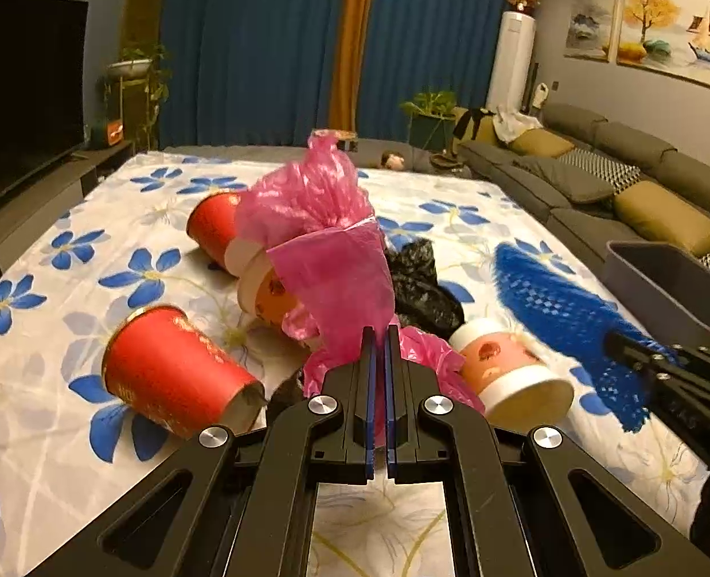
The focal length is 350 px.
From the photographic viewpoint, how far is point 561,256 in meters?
0.444

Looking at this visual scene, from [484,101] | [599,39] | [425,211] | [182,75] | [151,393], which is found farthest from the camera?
[484,101]

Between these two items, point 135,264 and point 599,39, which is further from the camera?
point 599,39

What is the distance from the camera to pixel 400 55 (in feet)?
8.890

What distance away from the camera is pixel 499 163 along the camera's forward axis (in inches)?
78.62

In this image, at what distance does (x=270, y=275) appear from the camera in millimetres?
242

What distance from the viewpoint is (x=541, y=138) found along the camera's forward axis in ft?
6.940

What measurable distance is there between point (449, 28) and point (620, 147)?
2007 mm

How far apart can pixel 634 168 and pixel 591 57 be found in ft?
4.180

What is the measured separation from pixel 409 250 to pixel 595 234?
140.0 cm

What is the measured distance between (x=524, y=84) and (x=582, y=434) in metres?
3.476

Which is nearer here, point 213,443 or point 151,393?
point 213,443

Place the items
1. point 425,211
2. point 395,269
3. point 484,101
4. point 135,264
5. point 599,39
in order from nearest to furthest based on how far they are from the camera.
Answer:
point 395,269, point 135,264, point 425,211, point 599,39, point 484,101

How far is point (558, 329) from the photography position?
0.697 ft

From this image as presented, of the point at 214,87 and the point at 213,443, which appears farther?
the point at 214,87

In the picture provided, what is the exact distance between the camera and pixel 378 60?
2.724 m

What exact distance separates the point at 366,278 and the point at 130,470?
188 mm

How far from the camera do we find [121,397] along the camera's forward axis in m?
0.168

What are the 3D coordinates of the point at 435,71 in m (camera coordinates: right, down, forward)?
(0.752, -2.070, 2.823)

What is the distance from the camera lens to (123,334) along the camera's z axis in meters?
0.170

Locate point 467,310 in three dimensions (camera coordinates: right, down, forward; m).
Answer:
(0.108, 0.022, 0.327)

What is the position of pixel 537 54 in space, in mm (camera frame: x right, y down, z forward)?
(1803, -2305, 2562)

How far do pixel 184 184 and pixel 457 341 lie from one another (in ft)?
1.588
